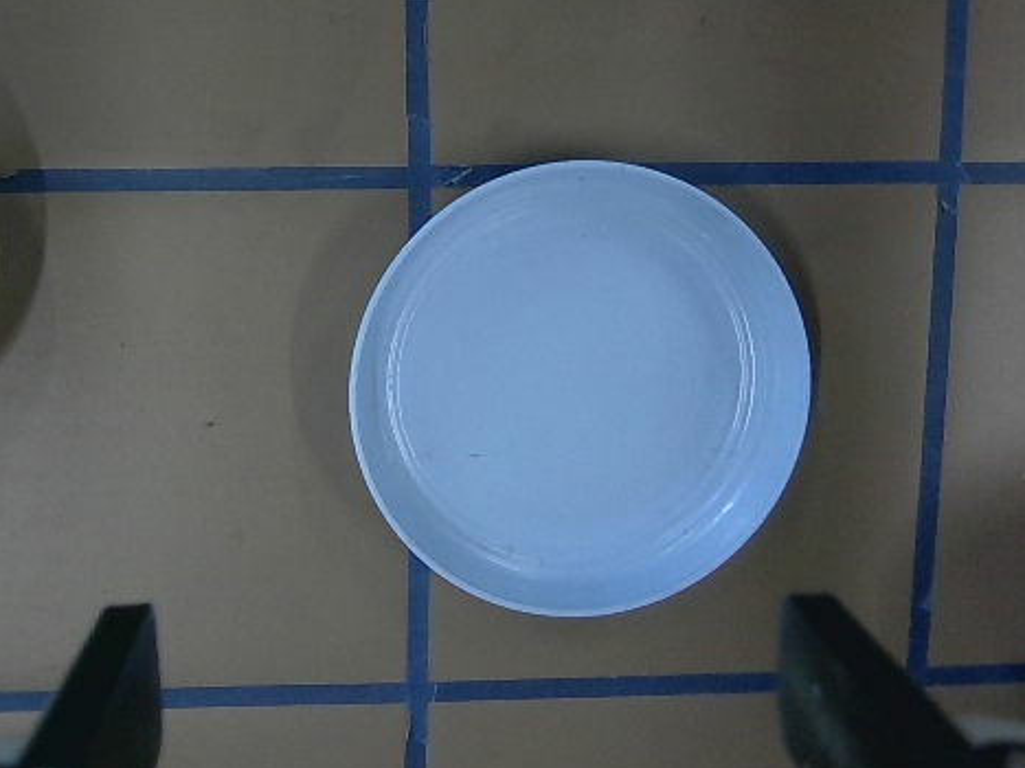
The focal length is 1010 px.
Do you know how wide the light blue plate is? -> 0.202 m
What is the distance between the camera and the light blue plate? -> Looks like 0.461 m.
